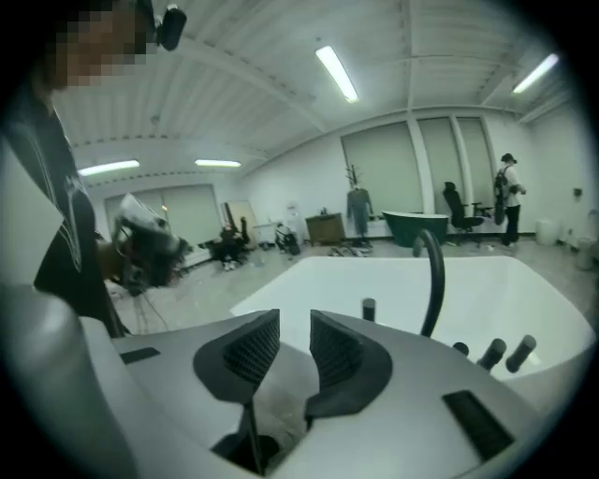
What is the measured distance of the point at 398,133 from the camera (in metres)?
2.140

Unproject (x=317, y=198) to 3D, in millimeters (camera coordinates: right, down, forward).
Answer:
(511, -1099, 3514)

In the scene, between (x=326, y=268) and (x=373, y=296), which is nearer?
(x=373, y=296)

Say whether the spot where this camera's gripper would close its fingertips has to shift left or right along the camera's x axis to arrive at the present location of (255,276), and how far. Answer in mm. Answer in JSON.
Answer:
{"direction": "left", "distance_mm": 755}

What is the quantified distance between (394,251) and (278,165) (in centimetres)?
366.0

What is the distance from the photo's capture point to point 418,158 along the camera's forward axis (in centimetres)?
205.1

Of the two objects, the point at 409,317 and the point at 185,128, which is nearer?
the point at 409,317

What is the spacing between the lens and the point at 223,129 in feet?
6.831

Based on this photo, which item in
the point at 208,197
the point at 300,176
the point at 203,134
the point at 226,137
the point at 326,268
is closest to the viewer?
the point at 326,268

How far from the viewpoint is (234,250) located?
3048 mm

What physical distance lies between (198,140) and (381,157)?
379.6 centimetres

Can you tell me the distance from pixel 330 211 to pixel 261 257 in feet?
6.819

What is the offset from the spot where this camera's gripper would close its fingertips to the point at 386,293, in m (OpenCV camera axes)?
(0.532, 0.255, 0.626)

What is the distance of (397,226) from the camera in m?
2.223

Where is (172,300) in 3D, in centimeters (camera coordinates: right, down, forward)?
(-219.2, 103.9, 187.6)

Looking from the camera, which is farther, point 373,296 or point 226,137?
point 226,137

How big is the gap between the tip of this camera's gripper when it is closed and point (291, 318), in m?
0.776

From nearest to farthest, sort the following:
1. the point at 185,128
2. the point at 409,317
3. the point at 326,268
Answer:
the point at 409,317, the point at 326,268, the point at 185,128

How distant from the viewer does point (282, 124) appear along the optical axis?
244.5 cm

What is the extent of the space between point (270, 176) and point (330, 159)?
189.6 centimetres

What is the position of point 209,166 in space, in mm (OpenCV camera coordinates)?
(-2588, -2209, 3434)

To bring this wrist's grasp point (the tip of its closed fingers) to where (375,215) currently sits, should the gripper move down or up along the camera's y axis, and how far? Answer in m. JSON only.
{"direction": "up", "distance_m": 0.642}

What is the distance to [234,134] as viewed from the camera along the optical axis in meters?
2.357

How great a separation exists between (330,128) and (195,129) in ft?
9.040

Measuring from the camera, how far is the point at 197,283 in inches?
99.44

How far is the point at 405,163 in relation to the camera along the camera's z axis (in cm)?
228.2

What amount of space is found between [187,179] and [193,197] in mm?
610
